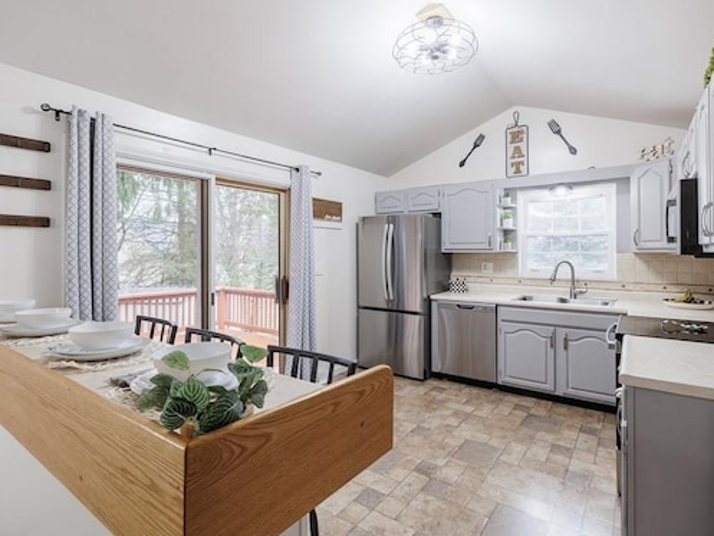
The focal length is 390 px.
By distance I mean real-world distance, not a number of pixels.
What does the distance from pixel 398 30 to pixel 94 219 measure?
2180mm

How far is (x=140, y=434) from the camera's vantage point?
0.56 meters

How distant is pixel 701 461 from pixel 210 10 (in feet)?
9.58

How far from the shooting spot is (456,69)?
308 centimetres

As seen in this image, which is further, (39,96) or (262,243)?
(262,243)

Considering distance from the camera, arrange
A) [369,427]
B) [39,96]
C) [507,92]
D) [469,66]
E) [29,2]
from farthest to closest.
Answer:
[507,92] → [469,66] → [39,96] → [29,2] → [369,427]

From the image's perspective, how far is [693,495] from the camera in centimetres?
136

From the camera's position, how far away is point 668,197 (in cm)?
279

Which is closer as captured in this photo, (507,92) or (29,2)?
(29,2)

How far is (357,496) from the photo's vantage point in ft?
7.15

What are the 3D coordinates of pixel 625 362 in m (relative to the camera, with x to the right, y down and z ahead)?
(1.14, 0.40, 1.63)

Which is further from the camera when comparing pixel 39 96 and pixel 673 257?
pixel 673 257

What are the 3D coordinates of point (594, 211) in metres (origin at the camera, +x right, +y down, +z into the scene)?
(2.31, -0.55, 3.71)

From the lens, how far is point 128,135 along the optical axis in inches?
97.9

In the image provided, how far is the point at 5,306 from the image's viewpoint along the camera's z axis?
5.53ft

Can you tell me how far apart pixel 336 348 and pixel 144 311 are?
199 cm

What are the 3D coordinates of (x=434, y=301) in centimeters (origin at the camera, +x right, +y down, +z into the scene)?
(80, 33, 397)

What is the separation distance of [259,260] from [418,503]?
7.74ft

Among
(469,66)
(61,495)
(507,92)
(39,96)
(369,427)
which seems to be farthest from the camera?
(507,92)

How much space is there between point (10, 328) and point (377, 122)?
3.01 meters

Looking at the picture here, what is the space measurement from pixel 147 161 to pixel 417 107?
228cm

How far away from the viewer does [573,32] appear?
2268mm

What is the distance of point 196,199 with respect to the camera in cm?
301
